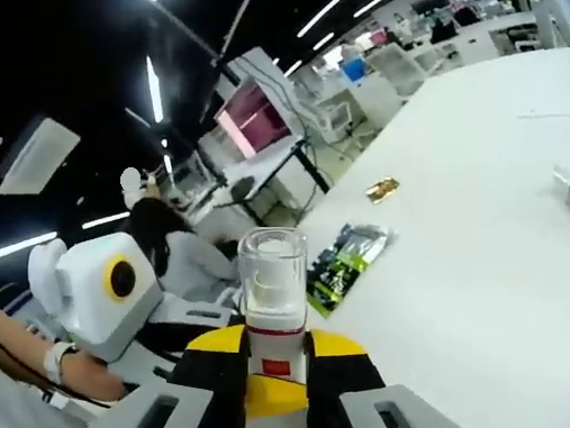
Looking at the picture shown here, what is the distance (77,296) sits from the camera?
0.084m

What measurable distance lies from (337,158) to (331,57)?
3.091 m

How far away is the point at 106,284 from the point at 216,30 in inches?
154.71

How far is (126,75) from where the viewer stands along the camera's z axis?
1.993m

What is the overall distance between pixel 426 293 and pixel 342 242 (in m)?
0.184

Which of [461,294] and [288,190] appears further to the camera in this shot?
[288,190]

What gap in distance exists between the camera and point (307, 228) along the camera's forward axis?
0.509m

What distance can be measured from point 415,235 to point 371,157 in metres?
0.339

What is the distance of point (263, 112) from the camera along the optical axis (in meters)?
0.663

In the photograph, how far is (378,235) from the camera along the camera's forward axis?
1.096ft

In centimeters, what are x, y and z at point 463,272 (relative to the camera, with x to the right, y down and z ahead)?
(18.9, 5.9, 19.3)

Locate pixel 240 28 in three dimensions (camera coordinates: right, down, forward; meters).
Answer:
(-0.699, -3.137, 3.050)

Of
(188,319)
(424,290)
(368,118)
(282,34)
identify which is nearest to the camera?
(188,319)

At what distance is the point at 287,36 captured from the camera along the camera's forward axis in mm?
4060

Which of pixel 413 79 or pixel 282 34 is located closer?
pixel 413 79

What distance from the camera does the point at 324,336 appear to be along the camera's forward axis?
9.2 cm

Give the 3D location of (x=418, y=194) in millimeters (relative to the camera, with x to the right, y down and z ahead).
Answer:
(217, -32, 342)

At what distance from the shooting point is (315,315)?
0.296 meters

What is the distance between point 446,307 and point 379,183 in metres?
0.305

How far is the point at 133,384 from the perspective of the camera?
8.9 cm

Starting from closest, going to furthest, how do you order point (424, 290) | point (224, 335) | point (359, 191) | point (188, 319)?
point (224, 335), point (188, 319), point (424, 290), point (359, 191)

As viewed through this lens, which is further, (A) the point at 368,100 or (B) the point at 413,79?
(A) the point at 368,100

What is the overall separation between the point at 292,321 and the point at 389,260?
0.235m
